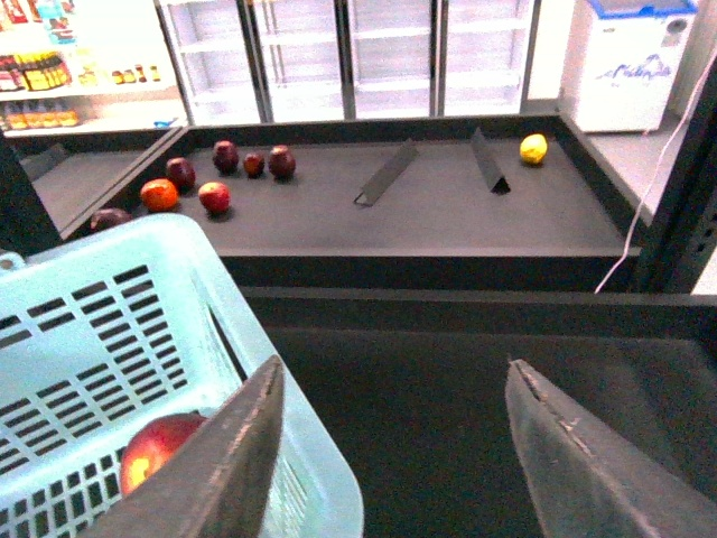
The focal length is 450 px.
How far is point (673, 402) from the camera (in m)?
0.569
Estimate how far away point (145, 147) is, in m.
1.428
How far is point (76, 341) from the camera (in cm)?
34.0
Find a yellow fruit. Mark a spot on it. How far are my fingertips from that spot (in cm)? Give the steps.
Where the fingertips would meet: at (393, 374), depth ≈ 10.0 cm
Yellow fruit: at (534, 149), depth ≈ 114.4 cm
Forward = object depth − fingertip depth = 114.4 − 10.0 = 104.4 cm
Right of the fingertips ≈ 44.6 cm
Down from the fingertips ≈ -34.4 cm
Straight-line distance = √(forward² + right² + down²) = √(104.4² + 44.6² + (-34.4)²) = 118.6 cm
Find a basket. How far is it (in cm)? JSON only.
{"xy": [124, 240], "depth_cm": 32.7}
